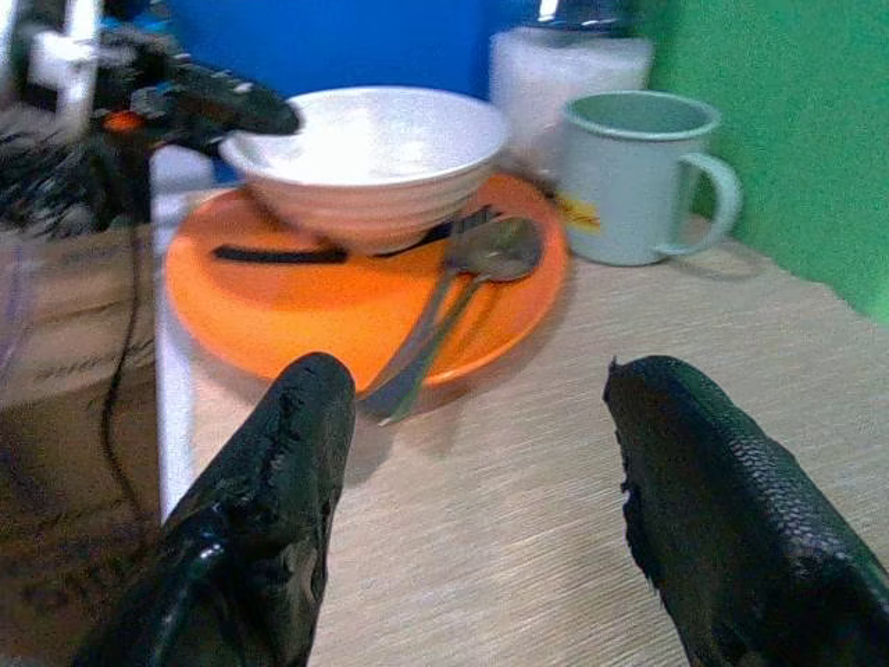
Q: How wide do my fingers need to spread to hold the cup?
1. 44 mm 2. 93 mm 3. 195 mm
A: 2. 93 mm
Q: How wide should I open the fingers to get around the white bowl?
1. 195 mm 2. 84 mm 3. 128 mm
A: 3. 128 mm
Q: the plate or the white bowl nearer to camera
1. the white bowl 2. the plate
A: 2. the plate
Q: What's the as-the-crow-flies distance from the white bowl seen at <384, 160> to the cup seen at <634, 152>?
1. 65 mm 2. 106 mm 3. 171 mm
A: 3. 171 mm
